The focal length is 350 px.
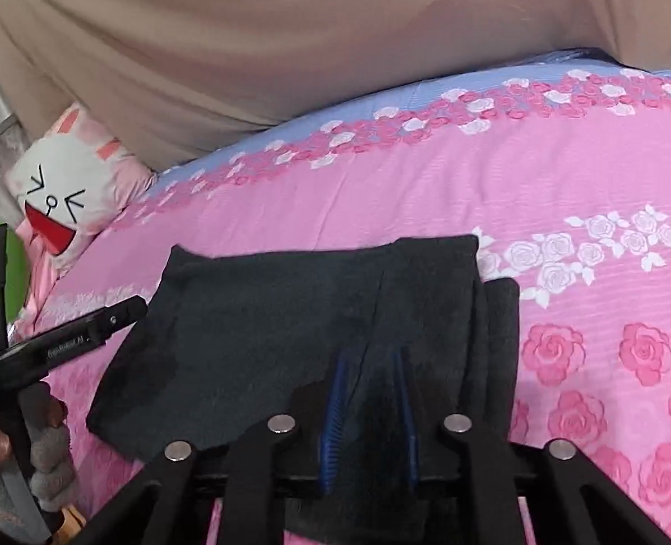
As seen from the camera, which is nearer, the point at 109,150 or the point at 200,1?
the point at 200,1

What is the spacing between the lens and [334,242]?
30.0cm

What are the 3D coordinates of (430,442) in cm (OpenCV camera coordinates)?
(2.2, 4.0, 7.2)

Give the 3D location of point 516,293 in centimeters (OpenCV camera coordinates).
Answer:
(10.5, 1.2, 18.0)

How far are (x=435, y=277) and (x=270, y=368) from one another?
113 mm

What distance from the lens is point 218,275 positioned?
296 millimetres

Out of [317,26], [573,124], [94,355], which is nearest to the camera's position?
[573,124]

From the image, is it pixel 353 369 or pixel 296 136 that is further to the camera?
pixel 296 136

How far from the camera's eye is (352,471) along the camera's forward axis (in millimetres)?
137

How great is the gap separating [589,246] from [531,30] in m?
0.42

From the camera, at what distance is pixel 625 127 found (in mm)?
247

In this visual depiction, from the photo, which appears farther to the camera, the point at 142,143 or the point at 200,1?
the point at 142,143

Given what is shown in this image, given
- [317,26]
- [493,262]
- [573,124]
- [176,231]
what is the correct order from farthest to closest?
[176,231] → [317,26] → [573,124] → [493,262]

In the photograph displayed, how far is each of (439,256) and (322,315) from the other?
0.08m

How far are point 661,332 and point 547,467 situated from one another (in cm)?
15.4

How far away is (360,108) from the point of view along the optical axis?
0.51 meters

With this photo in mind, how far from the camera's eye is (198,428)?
0.20m

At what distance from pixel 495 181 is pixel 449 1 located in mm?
297

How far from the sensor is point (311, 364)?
0.19 meters

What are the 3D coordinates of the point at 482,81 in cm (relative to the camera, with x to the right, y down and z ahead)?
(21.1, -28.7, 42.1)

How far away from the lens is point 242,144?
0.65 m

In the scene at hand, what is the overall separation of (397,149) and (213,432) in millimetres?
342

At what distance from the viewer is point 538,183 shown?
0.25 meters
